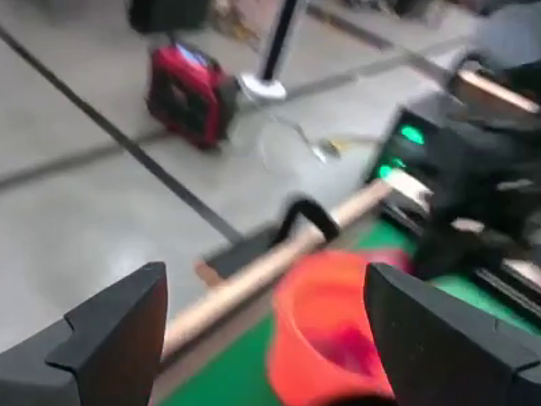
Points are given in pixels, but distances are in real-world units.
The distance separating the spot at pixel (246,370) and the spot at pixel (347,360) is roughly 114mm.
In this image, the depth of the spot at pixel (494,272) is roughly 700mm.
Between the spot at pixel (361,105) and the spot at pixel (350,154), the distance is 764mm.
